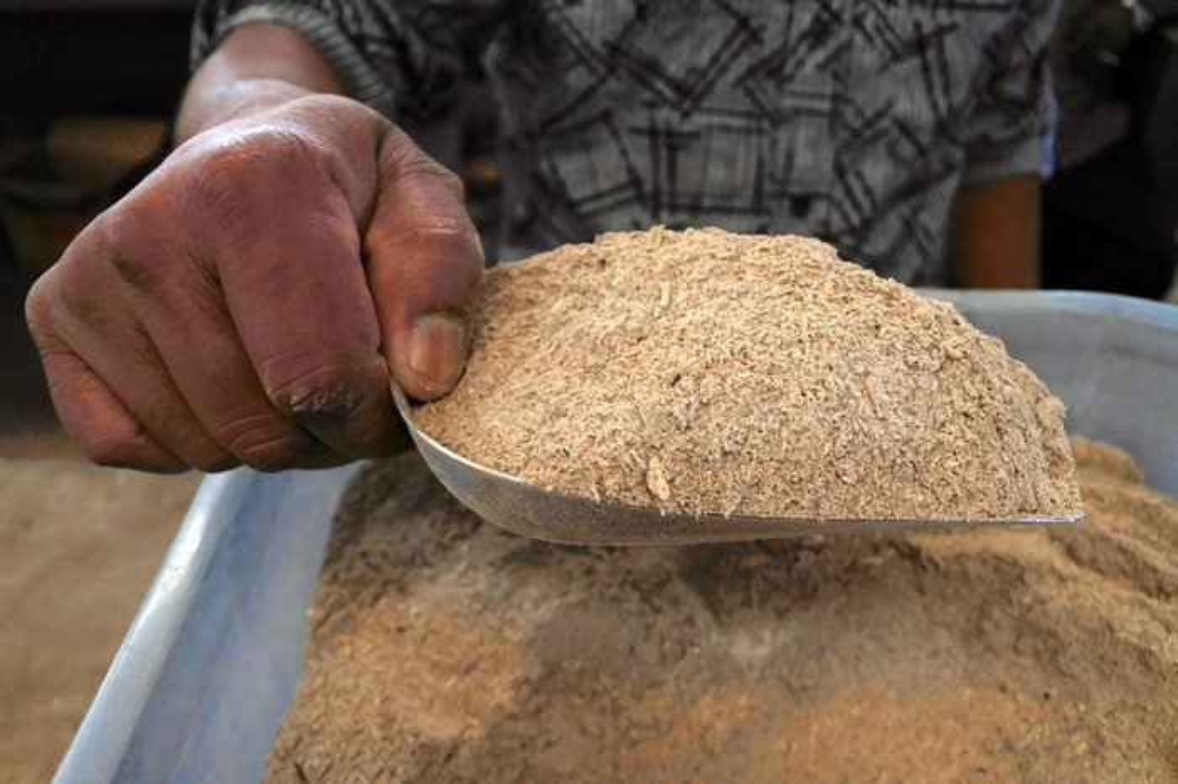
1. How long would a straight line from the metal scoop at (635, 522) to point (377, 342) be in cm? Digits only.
9.0
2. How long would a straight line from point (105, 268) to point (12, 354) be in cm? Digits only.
3.7
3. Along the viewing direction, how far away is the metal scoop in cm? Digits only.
37.8
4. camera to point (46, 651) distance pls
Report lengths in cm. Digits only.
45.2
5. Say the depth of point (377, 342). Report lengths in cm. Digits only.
40.1
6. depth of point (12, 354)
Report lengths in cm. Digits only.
40.1
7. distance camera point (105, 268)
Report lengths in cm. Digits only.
39.7
